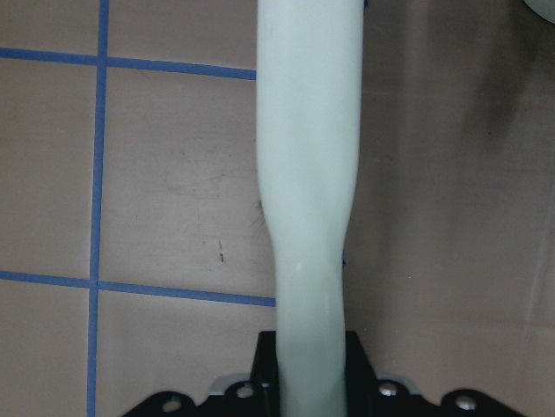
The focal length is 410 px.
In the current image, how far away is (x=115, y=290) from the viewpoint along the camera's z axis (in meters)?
0.454

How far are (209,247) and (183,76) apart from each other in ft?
0.595

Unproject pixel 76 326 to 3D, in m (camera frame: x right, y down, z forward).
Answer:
(-0.227, 0.134, 0.461)

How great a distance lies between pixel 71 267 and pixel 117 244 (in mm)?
59

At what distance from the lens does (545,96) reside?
41.0cm

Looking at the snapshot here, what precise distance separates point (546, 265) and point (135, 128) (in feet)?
1.510

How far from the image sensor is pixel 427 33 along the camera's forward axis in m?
0.406

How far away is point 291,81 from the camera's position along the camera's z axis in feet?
0.469

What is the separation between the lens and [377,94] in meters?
0.416

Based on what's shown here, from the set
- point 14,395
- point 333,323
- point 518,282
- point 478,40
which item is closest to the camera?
point 333,323

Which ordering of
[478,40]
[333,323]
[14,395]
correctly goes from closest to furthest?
[333,323]
[478,40]
[14,395]

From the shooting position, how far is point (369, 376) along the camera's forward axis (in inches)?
4.77

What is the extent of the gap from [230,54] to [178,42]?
0.174 feet

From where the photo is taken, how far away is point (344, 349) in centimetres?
14.0

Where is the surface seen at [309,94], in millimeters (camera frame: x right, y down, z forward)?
(11, -40, 143)

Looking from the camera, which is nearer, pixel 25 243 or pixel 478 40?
pixel 478 40

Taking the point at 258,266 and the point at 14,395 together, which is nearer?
the point at 258,266

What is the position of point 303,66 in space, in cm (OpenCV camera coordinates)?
(0.9, -5.0, 14.2)

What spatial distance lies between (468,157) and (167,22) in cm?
33.6

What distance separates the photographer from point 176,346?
0.461 m

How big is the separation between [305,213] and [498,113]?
1.180ft

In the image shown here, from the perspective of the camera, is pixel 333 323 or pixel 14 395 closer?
pixel 333 323

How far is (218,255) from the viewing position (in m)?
0.445
